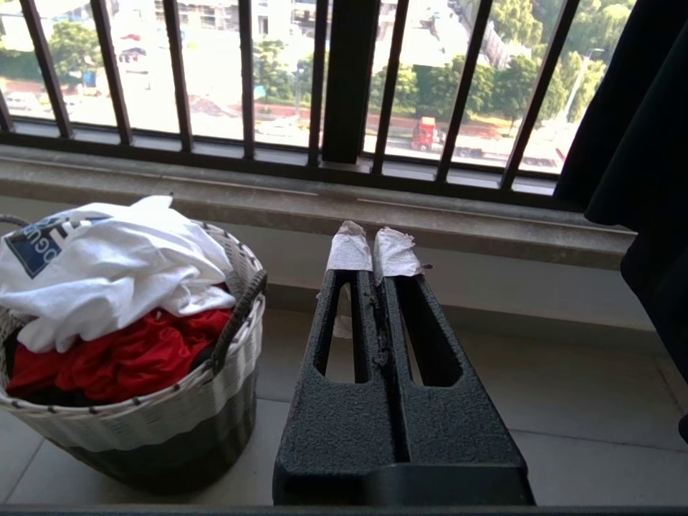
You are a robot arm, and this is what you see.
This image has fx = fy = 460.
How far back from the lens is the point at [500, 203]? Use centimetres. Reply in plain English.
The distance from the camera to the point at [500, 203] is 94.6 cm.
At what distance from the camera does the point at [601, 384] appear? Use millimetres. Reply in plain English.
The estimated depth of the point at [601, 384] from the camera is 998 mm.
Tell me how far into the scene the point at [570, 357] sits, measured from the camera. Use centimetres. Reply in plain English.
The point at [570, 357] sits 104.5 cm from the camera.
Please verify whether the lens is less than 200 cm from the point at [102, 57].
Yes.
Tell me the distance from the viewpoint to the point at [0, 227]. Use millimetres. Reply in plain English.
The range from the camera to the point at [0, 227] is 1003 mm.
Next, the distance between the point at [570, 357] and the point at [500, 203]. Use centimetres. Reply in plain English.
In the real scene, the point at [570, 357] and the point at [500, 203] are separated by 39.1 cm, point to point.
